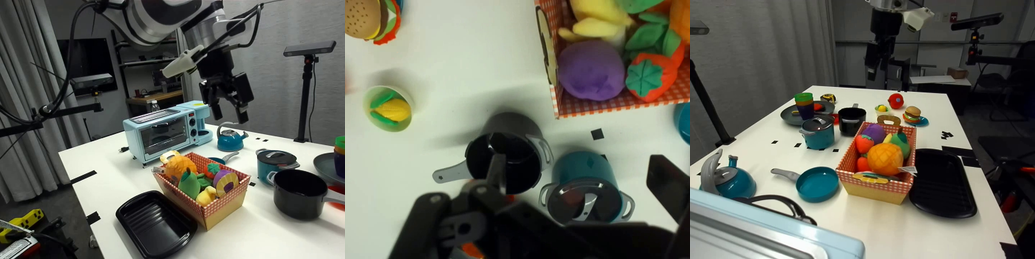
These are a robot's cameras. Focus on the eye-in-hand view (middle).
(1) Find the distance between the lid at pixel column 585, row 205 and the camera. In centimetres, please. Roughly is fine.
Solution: 40
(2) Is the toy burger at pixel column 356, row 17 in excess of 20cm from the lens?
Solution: yep
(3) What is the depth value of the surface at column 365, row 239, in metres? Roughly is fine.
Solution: 0.65
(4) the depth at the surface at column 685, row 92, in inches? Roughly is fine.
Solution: 12
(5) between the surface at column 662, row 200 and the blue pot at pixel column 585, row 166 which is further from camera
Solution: blue pot at pixel column 585, row 166
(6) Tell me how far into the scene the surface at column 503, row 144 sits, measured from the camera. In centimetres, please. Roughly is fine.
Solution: 47
